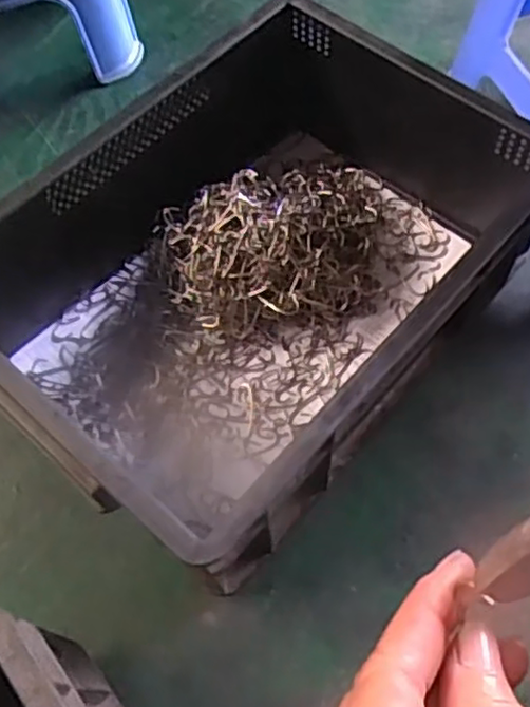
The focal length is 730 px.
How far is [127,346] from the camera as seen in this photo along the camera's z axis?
516mm

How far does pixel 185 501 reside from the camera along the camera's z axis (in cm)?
46.3

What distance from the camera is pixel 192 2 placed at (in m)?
0.690

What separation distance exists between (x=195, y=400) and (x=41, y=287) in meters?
0.142

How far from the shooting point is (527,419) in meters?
0.482

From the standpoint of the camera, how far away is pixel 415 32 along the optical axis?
0.671 metres

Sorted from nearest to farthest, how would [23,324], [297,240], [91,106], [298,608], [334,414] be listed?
[334,414], [298,608], [297,240], [23,324], [91,106]

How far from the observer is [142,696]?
0.419 metres

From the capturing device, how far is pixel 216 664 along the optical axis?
0.425 meters

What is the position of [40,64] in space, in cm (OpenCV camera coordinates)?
(-19.7, -25.5, 64.6)

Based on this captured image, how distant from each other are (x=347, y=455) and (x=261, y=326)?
116 mm

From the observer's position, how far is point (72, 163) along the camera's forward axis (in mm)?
457

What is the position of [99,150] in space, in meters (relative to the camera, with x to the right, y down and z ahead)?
(-0.104, -0.128, 0.462)

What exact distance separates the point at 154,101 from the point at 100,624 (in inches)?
12.85

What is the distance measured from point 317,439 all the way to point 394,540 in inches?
4.57

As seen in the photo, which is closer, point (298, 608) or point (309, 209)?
point (298, 608)

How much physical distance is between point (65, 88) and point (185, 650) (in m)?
0.472

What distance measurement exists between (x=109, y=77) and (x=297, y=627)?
48.2 centimetres

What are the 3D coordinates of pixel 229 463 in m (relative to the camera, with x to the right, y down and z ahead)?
(-0.023, 0.071, 0.473)

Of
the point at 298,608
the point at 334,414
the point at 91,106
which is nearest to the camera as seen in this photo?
the point at 334,414

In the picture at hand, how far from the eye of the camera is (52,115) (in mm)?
626

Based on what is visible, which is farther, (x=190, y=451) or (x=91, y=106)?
(x=91, y=106)

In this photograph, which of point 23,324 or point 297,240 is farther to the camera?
point 23,324
